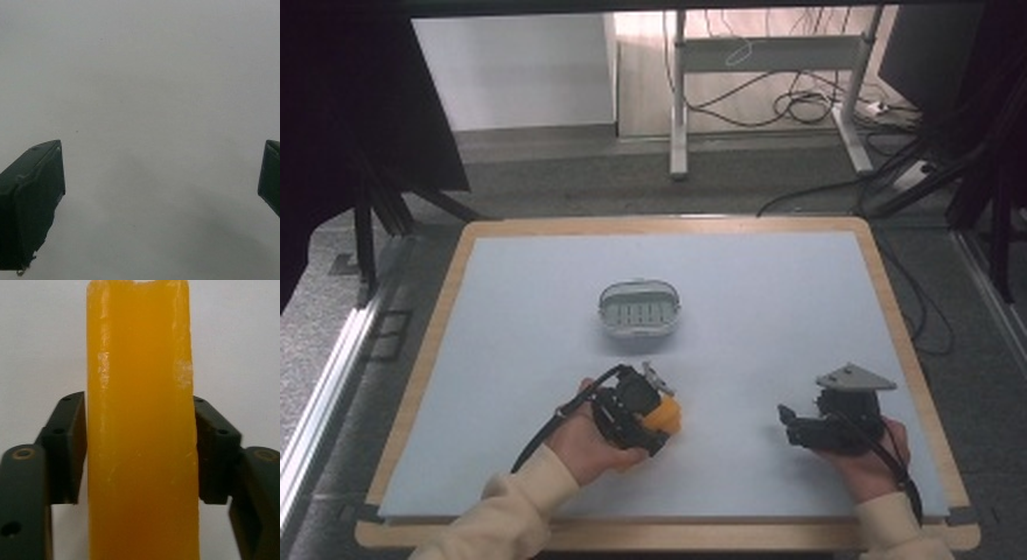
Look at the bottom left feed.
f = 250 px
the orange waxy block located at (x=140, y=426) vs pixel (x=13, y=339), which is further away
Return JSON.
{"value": "pixel (x=13, y=339)"}
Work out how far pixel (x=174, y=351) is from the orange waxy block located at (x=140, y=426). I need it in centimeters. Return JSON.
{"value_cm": 2.1}
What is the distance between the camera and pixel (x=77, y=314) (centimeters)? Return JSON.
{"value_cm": 13.6}
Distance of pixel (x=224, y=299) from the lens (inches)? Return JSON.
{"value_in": 5.8}
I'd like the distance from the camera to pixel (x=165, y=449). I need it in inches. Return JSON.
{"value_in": 2.5}
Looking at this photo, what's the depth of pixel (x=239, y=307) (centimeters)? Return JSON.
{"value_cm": 14.8}
